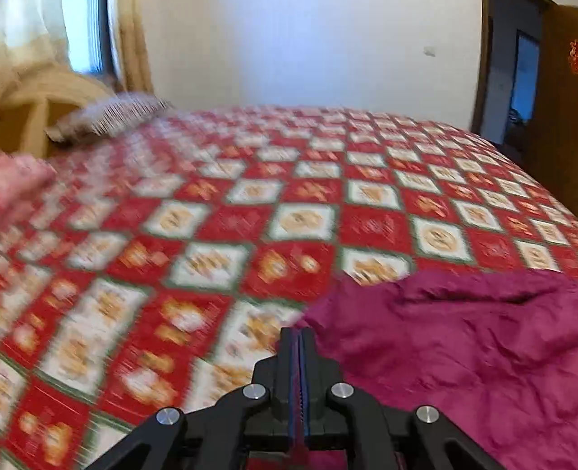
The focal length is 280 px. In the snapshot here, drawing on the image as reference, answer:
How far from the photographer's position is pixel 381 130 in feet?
2.79

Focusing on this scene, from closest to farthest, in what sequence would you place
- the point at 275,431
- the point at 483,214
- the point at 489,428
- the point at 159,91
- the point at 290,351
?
1. the point at 275,431
2. the point at 290,351
3. the point at 489,428
4. the point at 483,214
5. the point at 159,91

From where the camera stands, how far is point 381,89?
70.84 inches

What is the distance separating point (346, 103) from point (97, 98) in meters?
1.68

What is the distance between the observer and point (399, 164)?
0.57 metres

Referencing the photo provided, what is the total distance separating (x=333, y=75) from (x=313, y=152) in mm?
1562

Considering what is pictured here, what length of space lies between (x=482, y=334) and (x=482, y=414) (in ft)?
0.25

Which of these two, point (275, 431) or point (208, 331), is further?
point (208, 331)

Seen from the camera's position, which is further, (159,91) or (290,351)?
(159,91)

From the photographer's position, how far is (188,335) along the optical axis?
23.1 centimetres

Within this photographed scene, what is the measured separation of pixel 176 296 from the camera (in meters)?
0.27

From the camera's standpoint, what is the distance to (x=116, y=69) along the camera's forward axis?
4.137ft

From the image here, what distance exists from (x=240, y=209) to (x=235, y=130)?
1.622 ft

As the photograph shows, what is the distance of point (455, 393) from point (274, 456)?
0.14 meters

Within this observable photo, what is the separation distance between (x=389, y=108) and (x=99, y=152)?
190.7 centimetres

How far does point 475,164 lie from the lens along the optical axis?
24.18 inches

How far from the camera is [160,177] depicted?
1.712 ft

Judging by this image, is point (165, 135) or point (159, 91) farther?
point (159, 91)

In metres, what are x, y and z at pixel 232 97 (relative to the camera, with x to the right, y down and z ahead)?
(-0.435, -1.079, 1.944)

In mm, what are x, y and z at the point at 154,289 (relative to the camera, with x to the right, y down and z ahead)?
(-151, 58, 280)

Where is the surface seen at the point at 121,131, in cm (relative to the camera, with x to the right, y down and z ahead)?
(-72.0, -46.4, 98.6)

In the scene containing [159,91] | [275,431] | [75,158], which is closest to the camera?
[275,431]

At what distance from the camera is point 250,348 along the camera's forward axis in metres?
0.22
